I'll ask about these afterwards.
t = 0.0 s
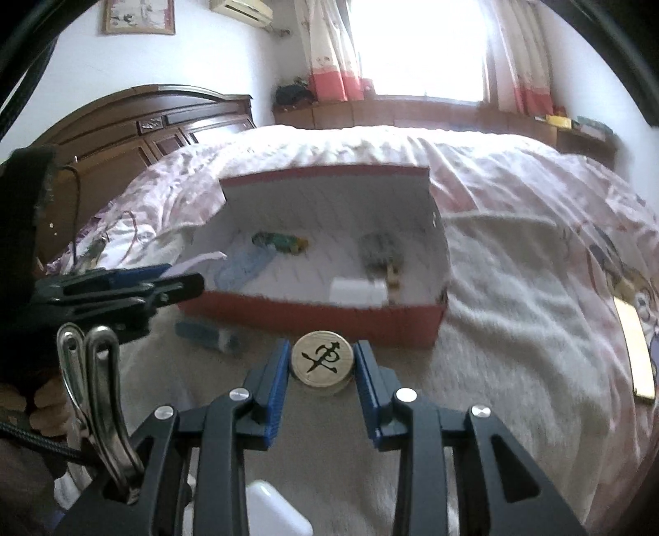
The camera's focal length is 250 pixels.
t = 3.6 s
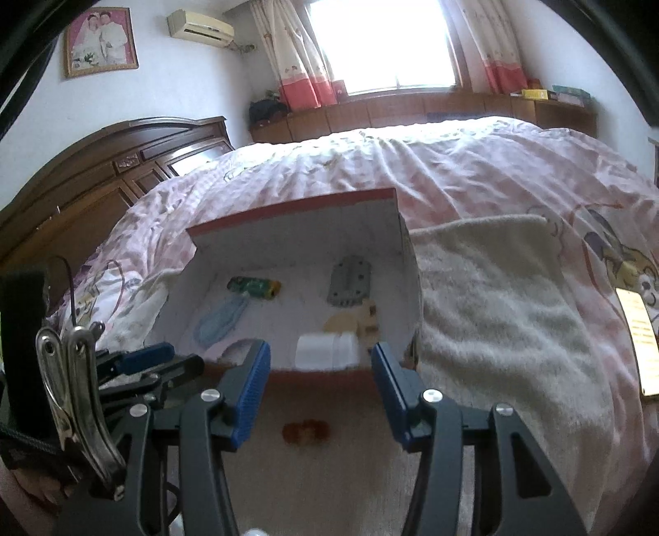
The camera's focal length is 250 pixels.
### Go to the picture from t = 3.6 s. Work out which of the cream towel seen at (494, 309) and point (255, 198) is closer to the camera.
The cream towel seen at (494, 309).

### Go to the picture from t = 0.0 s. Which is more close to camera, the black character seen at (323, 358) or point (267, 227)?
The black character seen at (323, 358).

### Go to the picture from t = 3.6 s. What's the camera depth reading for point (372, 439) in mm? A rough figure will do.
158 millimeters.

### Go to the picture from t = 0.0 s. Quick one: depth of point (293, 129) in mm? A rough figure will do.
1335 millimeters.

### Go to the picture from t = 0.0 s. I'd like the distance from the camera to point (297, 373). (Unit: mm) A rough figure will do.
107 millimeters.

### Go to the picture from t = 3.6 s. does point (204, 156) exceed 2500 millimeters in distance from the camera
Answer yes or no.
No.

